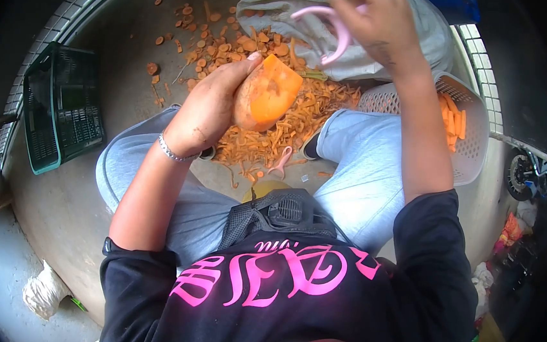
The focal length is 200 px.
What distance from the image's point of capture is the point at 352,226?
1.131 ft

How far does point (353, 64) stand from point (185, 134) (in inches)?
23.08

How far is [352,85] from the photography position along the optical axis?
0.660 metres

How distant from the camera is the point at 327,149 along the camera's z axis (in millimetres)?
583

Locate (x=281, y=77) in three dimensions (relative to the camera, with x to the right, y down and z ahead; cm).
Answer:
(0.8, -8.4, 16.5)

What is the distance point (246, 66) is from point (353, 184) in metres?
0.295

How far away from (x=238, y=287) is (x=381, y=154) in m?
0.316

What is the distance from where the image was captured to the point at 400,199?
0.995ft

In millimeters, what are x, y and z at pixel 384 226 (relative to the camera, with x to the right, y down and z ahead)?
(213, 105, 325)

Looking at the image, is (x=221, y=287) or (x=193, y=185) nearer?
(x=221, y=287)

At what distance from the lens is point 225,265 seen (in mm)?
210

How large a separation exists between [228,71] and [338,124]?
49.0 centimetres

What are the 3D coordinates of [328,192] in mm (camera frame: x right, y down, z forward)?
(114, 44, 397)

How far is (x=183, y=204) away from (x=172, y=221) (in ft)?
0.117

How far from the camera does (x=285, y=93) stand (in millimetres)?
171

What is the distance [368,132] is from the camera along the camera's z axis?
0.371 metres

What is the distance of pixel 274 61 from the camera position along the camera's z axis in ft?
0.510

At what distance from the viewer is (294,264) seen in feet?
0.646

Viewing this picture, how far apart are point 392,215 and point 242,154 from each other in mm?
549
